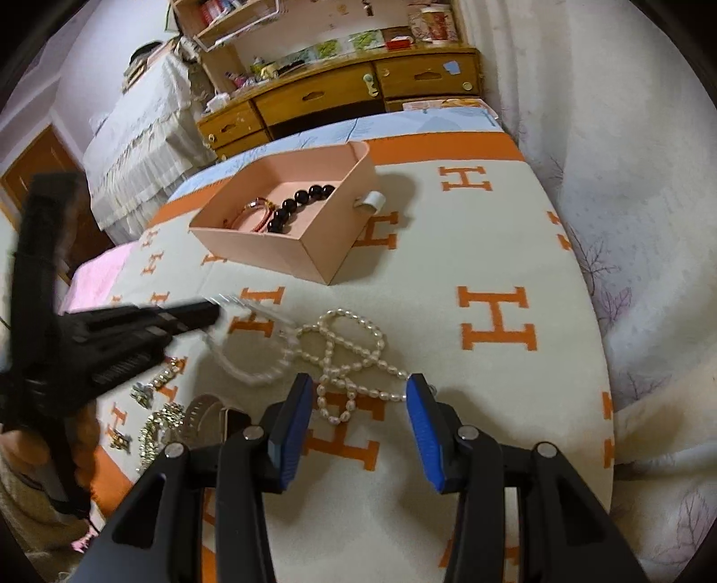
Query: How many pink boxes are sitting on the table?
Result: There is one pink box on the table.
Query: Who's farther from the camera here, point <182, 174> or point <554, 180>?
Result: point <182, 174>
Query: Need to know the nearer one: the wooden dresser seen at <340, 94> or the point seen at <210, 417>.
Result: the point seen at <210, 417>
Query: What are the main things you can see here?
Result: Pink box, beaded jewelry, patterned tablecloth, grippers, wooden drawers, curtain
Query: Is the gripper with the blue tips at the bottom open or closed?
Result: Open
